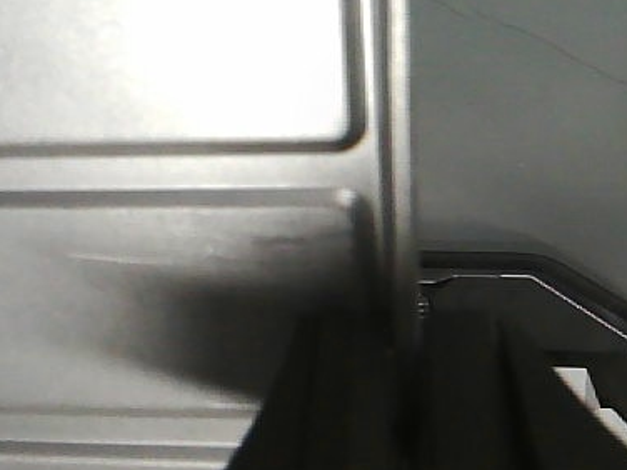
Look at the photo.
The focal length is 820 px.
So how far away from us is the surface at (359, 280) in this picture? -> 12.0 cm.
How much distance separates the camera from the surface at (4, 457)? -> 14.0 cm.
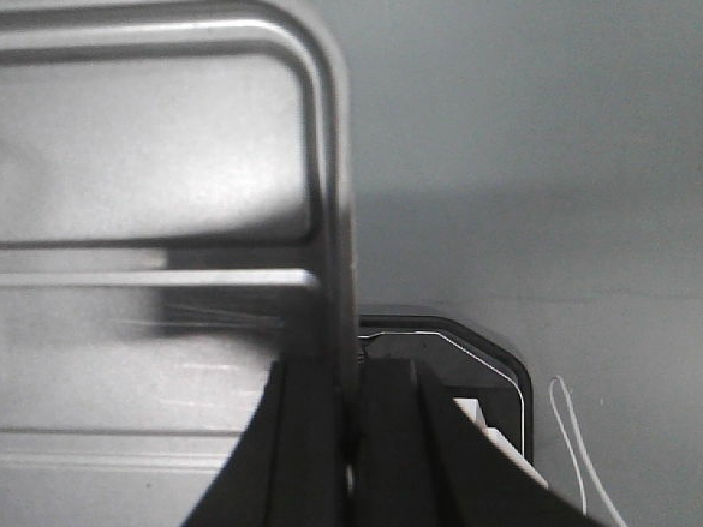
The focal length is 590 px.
So how far away from us is the surface at (340, 433) in this picture? -> 9.8 cm.
How much distance separates the camera from the surface at (477, 456)? -> 8.4 cm.
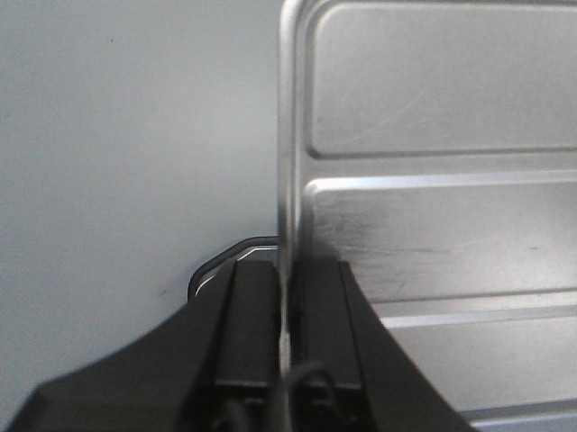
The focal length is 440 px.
So how far away from us is the surface at (217, 413) in this picture? -> 7.4 cm.
How much distance separates the camera from the surface at (435, 53)? -> 11.7 cm.
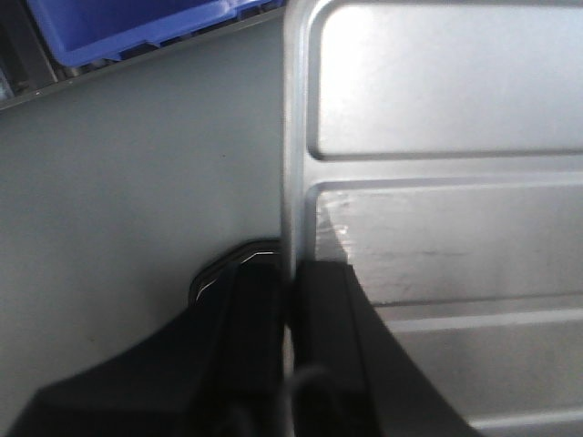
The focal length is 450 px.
So how far away from us is the surface at (260, 266) in this picture? -> 10.6 cm.
How much distance separates the camera from the surface at (109, 112)? -> 90.2 cm.
